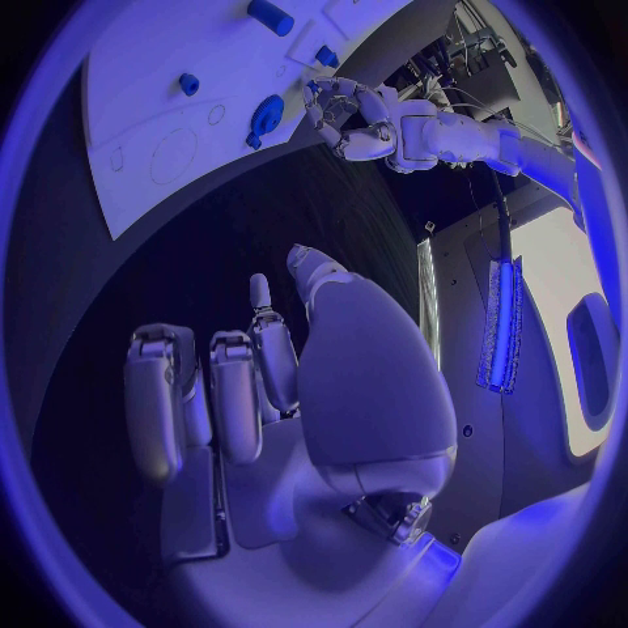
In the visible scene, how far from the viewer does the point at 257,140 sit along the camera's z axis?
0.786ft
